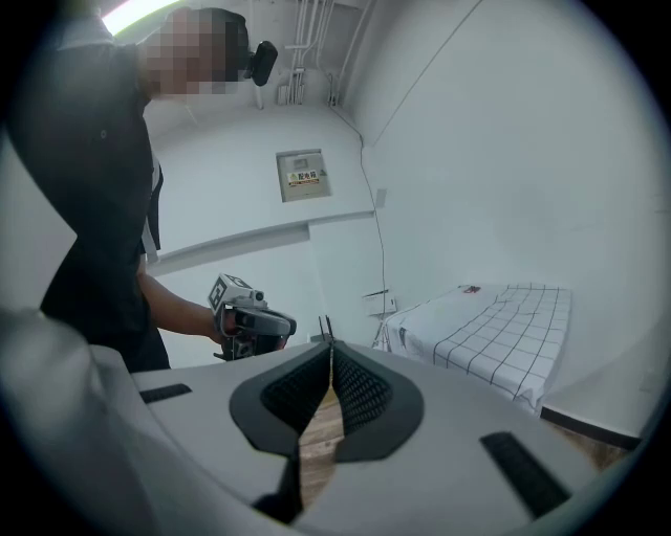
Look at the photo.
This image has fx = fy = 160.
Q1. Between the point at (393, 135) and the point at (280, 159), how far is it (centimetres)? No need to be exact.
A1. Approximately 106 cm.

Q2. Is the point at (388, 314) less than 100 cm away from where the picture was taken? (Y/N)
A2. N

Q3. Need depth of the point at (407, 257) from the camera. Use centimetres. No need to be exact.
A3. I'd say 129 cm.

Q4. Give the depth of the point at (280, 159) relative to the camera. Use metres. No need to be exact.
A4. I'd say 1.33 m.

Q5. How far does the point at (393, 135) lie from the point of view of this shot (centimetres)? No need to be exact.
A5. The point at (393, 135) sits about 105 cm away.

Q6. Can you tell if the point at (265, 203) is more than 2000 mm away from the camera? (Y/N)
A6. N

